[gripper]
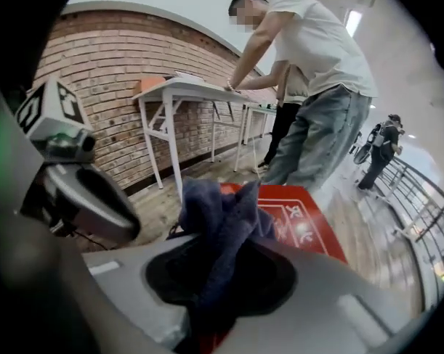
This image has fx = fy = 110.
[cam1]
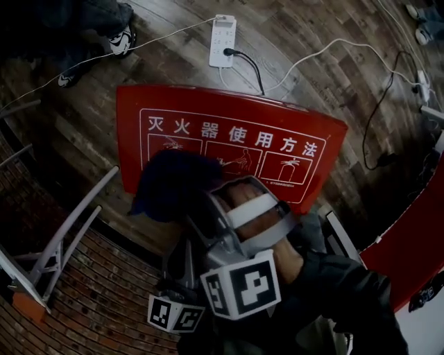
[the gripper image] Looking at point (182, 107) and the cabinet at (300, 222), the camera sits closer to the cabinet at (300, 222).
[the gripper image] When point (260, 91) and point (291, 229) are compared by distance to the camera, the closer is point (291, 229).
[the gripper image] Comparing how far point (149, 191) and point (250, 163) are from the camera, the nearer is point (149, 191).
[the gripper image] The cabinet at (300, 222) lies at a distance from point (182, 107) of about 120.3cm.
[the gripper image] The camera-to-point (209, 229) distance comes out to 9.4cm.
